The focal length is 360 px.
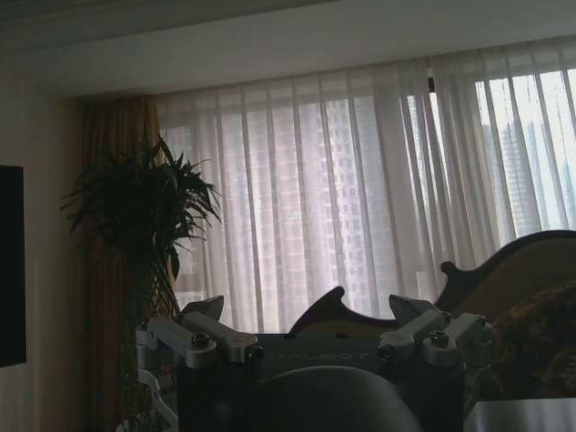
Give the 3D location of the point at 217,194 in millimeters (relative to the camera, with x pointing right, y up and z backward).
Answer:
(-478, 149, -2443)

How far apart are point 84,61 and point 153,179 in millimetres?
880

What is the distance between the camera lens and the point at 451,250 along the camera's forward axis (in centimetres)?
229.8

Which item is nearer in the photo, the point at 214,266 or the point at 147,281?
the point at 147,281

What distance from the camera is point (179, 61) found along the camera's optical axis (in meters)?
2.04

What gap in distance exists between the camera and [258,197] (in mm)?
2469

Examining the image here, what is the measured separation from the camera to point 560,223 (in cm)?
225.2

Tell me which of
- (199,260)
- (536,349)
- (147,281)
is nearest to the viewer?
(536,349)

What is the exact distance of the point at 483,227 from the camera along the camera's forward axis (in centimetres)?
230.2

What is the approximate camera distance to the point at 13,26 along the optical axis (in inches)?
70.47

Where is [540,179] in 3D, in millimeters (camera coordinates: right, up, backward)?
(1632, 236, -2299)

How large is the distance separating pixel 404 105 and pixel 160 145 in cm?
160.9

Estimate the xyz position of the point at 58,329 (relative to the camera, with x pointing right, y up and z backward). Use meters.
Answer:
(-1.376, -0.683, -2.122)

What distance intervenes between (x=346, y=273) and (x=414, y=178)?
774 mm

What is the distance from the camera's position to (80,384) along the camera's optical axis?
2.25 metres

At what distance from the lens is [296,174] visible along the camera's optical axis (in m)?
2.46

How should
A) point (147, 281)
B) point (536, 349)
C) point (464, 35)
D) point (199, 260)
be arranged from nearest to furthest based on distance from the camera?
point (536, 349) → point (147, 281) → point (464, 35) → point (199, 260)

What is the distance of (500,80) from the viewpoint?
2.40 meters

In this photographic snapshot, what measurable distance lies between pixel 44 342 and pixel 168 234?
1.03 meters

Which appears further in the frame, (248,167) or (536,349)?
(248,167)

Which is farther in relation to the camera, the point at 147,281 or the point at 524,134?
the point at 524,134

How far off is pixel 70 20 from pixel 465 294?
234.6 cm

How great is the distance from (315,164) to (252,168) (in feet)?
1.43
